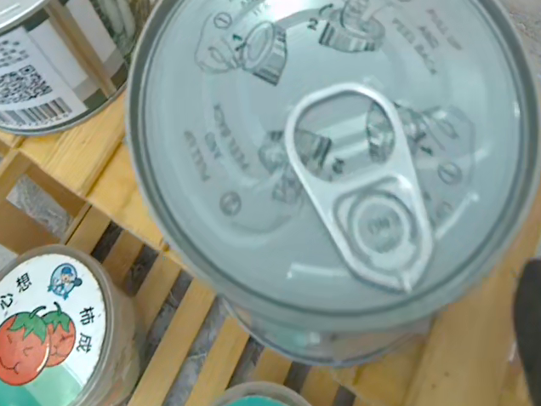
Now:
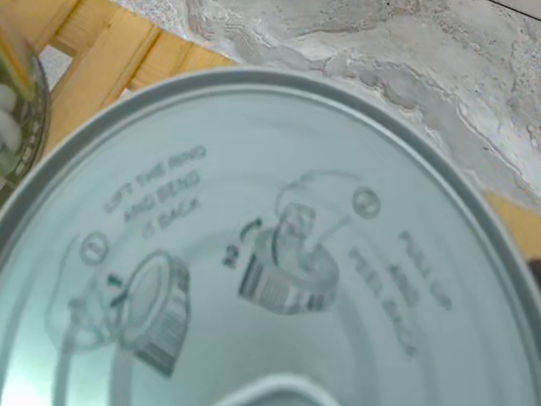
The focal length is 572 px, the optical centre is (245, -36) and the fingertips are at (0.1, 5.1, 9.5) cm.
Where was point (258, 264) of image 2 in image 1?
[331, 27]
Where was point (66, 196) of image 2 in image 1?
out of view
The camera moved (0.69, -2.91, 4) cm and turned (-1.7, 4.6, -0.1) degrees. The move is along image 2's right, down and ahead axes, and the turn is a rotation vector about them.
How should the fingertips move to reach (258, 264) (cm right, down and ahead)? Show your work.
Same point in image 1: (331, 27)
Lens distortion: small
With the camera's turn undone = (331, 27) rotated by (1.7, -4.6, 0.1) degrees = (284, 9)
Shift in y = 9 - 264 = -255 px
Pixels from centre = 9 - (-36) = 45 px
Depth = (focal length · move down - pixels from centre · move ahead) / shift = (572 · (-2.91) - 45 · 4) / (-255) = (-1664.52 - 180) / (-255) = -1844.52 / (-255) = 7.2 cm
Right of the camera ≈ 0.2 cm
Down from the camera ≈ 3.5 cm
From the fingertips = (right, down, depth) - fingertips = (0.2, 3.5, 7.2) - (0.1, 5.1, 9.5) = (0.1, -1.6, -2.3) cm
Between the fingers? no
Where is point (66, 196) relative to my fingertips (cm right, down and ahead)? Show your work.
Same point in image 1: out of view, so can't triangulate
Depth ≈ 8.2 cm
Right of the camera ≈ -2.6 cm
Down from the camera ≈ 3.1 cm
From the fingertips = (right, down, depth) - fingertips = (-2.6, 3.1, 8.2) - (0.1, 5.1, 9.5) = (-2.7, -2.0, -1.3) cm
Between the fingers? no
